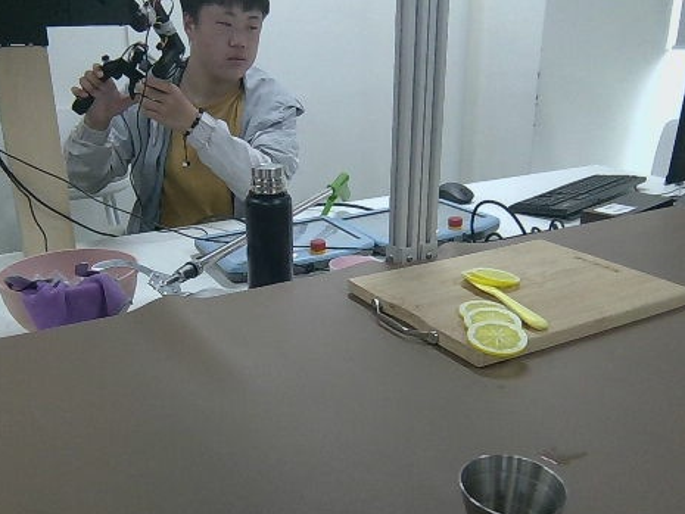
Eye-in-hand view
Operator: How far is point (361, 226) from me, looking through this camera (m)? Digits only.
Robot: 1.42
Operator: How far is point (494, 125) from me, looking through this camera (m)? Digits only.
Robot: 2.84
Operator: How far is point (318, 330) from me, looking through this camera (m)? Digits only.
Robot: 0.74
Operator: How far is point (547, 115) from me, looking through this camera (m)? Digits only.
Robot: 2.74
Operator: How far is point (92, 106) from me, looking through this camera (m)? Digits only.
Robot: 1.41
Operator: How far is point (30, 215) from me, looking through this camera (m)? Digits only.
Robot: 1.25
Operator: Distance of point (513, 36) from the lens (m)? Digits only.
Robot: 2.70
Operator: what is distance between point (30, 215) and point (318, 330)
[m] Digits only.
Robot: 0.77
